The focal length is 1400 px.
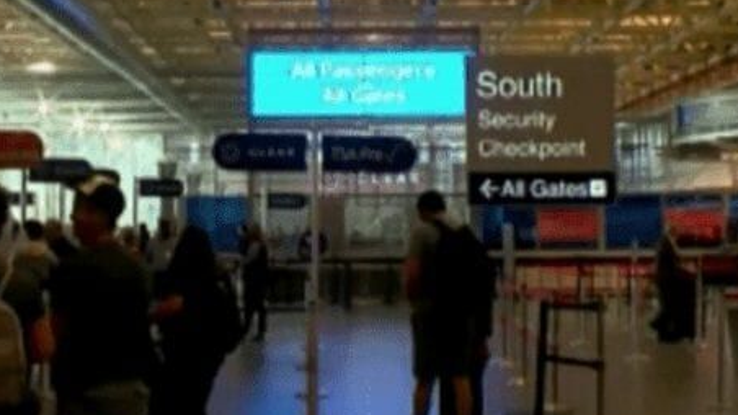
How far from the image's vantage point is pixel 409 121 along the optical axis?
413 inches

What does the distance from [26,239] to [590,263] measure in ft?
39.5

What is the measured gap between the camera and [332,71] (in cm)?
972

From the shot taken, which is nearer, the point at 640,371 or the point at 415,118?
the point at 415,118

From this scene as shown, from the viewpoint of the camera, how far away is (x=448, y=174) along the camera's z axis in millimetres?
28347

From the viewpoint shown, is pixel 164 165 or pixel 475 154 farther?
pixel 164 165

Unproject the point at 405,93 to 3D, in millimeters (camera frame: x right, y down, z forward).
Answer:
(259, -803, 9852)

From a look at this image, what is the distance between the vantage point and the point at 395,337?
18.0 meters

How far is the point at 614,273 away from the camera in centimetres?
2290

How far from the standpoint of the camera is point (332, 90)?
973 centimetres

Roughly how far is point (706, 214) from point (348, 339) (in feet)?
30.5

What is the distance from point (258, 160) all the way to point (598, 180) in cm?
263

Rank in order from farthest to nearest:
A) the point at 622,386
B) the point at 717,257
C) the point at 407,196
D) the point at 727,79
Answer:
the point at 727,79, the point at 407,196, the point at 717,257, the point at 622,386

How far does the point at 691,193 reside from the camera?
26310mm

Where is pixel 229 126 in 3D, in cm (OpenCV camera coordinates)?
(-457, -265, 4551)

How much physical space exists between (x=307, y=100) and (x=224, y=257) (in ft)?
36.3

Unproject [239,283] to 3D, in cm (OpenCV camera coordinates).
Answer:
(-207, 120, 2221)

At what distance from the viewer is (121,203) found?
17.1ft

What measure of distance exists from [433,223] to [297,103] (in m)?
1.77

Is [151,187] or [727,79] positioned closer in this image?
[151,187]

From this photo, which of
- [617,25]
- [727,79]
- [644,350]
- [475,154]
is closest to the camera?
[475,154]

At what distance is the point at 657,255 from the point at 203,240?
1159 cm

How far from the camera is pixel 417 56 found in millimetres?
9898
